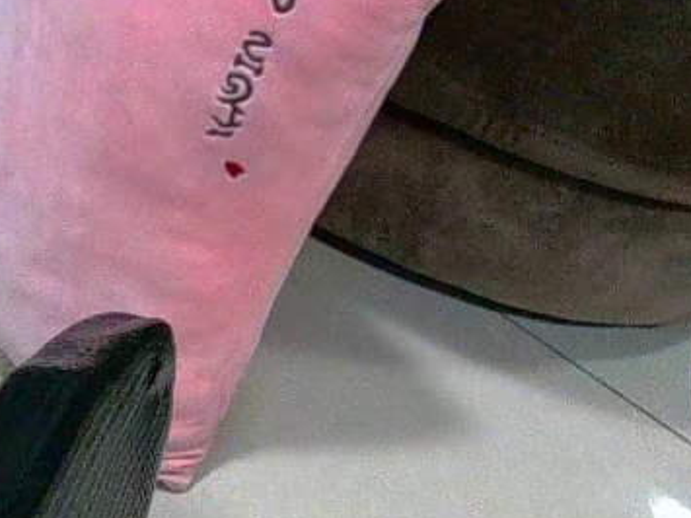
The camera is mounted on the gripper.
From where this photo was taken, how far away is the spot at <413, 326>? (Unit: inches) 26.6 inches
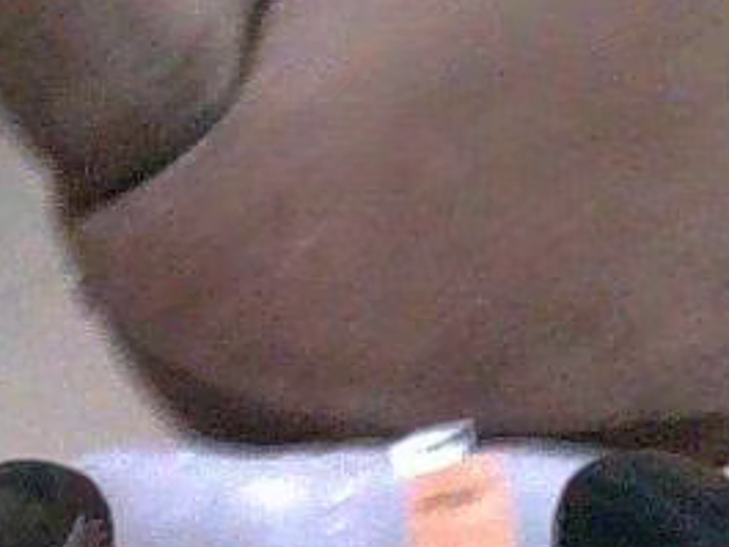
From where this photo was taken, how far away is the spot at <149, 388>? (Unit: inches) 27.8 inches
